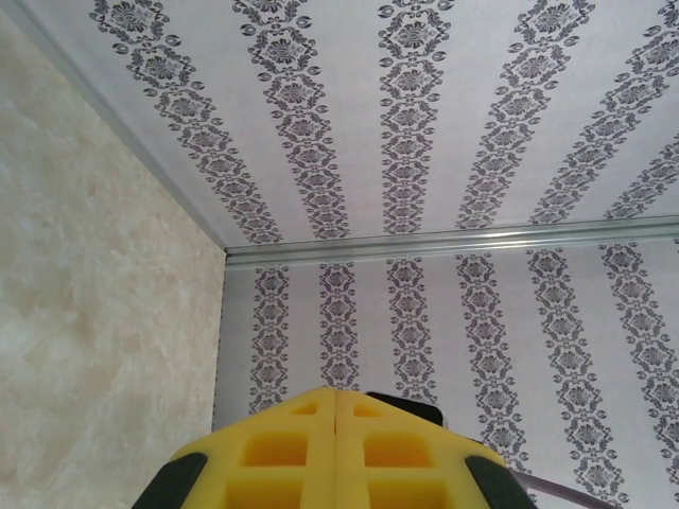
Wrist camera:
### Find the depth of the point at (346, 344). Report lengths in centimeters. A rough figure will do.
78

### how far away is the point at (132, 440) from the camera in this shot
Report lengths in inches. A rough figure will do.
18

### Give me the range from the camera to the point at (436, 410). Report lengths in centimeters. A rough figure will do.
20

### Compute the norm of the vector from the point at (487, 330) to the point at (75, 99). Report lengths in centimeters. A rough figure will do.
70

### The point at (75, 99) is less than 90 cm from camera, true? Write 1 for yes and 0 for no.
1

